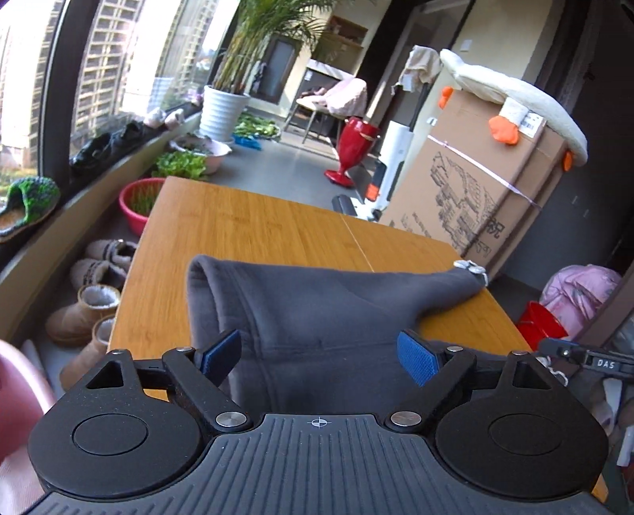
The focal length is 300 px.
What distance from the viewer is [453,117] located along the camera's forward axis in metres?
0.826

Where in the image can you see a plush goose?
[515,103]

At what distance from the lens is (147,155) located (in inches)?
45.60

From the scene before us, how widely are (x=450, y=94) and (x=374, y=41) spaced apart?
10.467 feet

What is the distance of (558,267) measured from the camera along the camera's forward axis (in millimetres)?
2004

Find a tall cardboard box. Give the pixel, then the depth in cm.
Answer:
(475,185), 67.6 cm

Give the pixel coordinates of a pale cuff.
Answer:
[471,269]

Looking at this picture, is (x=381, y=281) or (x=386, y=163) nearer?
(x=381, y=281)

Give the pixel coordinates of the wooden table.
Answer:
(253, 226)

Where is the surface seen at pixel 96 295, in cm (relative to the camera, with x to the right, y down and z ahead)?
(-53.7, 8.3, 57.2)

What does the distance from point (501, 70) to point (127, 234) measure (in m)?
1.730

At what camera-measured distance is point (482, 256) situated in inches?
27.63

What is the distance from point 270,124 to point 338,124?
0.784m

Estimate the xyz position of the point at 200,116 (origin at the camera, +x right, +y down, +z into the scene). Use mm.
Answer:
(-845, -1044, 1835)

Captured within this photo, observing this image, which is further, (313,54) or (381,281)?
(313,54)

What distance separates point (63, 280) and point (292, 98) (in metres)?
3.500

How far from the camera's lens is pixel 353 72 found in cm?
338.7

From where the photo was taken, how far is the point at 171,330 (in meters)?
0.191

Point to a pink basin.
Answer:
[138, 206]

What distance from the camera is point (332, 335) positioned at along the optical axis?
0.222 metres

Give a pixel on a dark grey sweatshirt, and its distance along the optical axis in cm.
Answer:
[317,312], 23.5 cm

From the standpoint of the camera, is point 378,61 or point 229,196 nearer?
point 229,196

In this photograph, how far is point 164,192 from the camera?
326 millimetres
